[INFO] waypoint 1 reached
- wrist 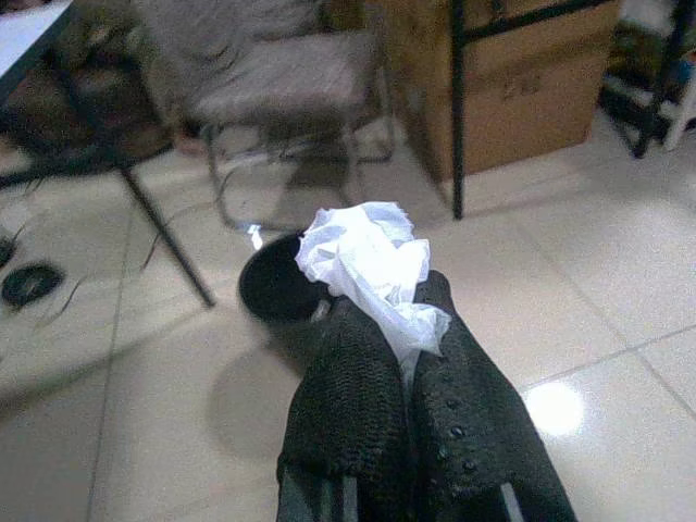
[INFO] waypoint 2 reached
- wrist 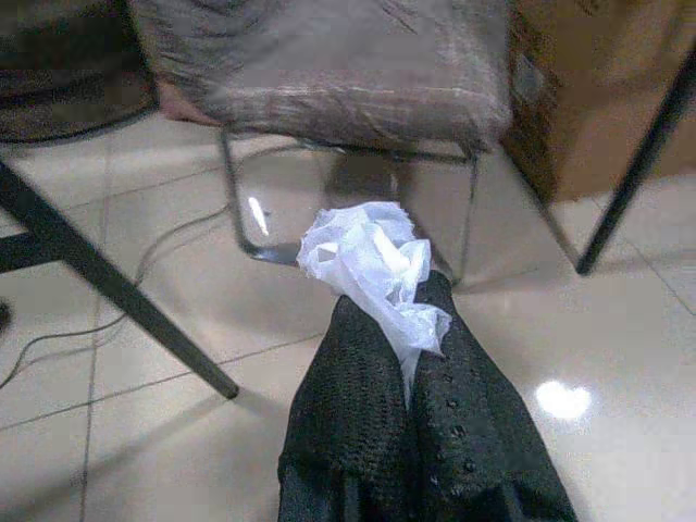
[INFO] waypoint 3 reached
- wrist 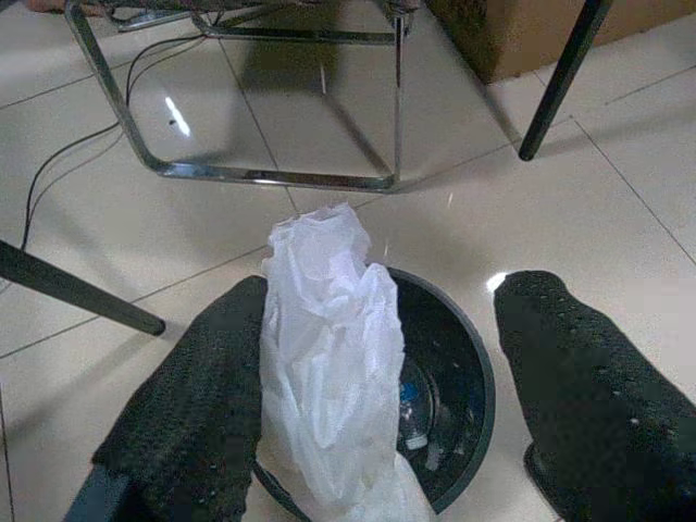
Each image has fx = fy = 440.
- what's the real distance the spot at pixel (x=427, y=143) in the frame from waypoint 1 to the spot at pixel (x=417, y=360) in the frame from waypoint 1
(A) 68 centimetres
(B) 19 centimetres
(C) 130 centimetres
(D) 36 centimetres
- (C)
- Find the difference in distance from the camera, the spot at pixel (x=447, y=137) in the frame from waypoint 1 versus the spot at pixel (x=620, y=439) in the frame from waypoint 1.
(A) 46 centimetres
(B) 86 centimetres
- (A)
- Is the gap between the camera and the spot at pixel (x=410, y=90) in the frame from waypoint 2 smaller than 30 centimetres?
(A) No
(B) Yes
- (A)
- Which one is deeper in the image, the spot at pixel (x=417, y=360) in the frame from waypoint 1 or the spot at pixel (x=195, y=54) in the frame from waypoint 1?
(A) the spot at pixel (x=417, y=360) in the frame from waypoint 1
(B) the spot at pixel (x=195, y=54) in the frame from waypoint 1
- (B)
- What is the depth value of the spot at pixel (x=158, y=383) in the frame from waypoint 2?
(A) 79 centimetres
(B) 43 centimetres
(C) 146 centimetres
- (A)
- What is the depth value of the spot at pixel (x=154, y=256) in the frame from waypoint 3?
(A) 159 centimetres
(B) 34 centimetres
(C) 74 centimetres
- (C)
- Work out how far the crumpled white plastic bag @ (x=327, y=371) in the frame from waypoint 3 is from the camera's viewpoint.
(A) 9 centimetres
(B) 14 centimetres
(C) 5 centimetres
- (A)
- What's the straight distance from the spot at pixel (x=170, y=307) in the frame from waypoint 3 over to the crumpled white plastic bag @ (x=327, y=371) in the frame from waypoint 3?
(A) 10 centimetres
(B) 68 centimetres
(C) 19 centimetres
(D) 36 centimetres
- (B)
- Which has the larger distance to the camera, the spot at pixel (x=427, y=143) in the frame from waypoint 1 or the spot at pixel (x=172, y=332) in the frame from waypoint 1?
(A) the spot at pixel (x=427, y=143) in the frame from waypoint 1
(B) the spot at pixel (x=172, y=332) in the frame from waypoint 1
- (A)
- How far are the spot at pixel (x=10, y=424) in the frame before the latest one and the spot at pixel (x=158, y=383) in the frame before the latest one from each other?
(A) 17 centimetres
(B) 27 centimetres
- (B)
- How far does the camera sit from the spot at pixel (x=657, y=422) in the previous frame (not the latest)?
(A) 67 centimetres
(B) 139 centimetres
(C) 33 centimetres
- (A)
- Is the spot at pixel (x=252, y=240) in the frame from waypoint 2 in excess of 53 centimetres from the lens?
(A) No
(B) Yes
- (B)
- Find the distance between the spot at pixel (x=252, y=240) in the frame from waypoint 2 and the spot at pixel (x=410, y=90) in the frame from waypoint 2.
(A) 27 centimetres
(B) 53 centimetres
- (B)
